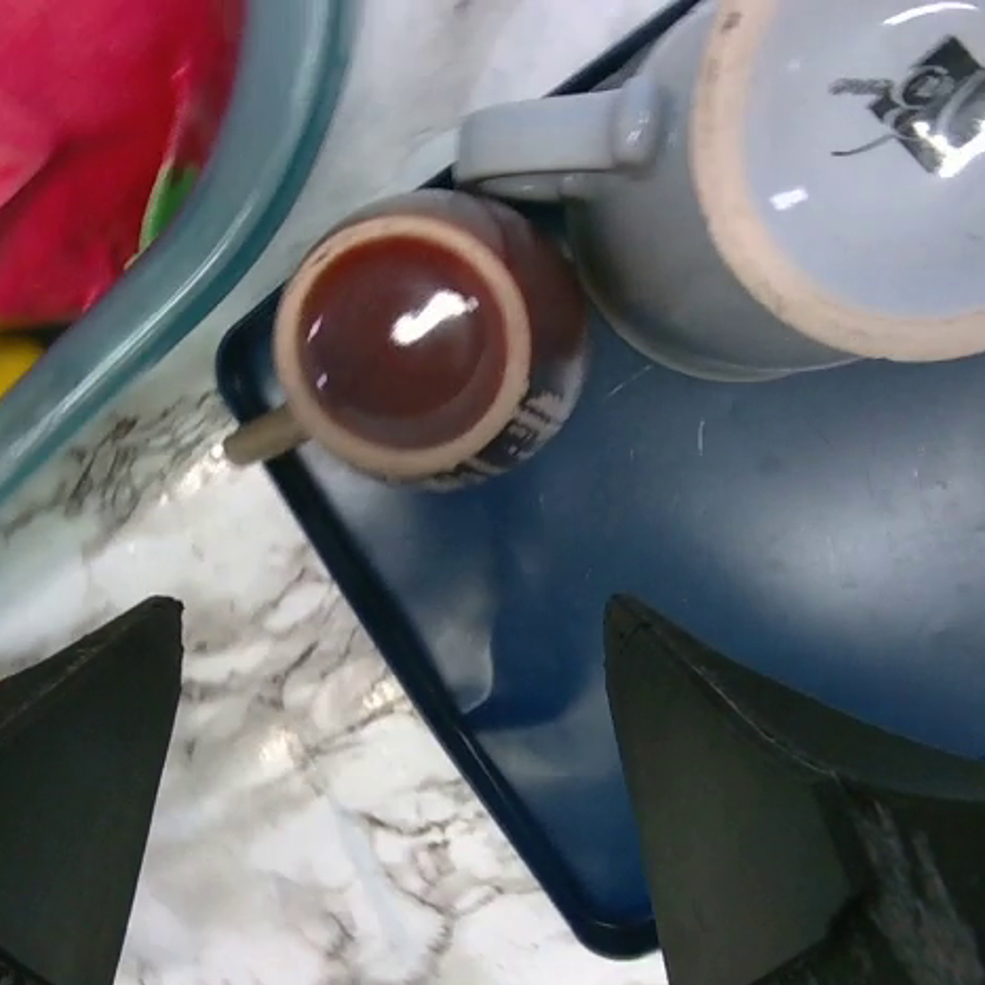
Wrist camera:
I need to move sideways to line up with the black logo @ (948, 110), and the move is 7.7 centimeters right.
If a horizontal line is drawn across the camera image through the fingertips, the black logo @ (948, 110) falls above it.
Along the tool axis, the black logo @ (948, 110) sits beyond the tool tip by 3.1 centimeters.
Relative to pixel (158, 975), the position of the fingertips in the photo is higher.
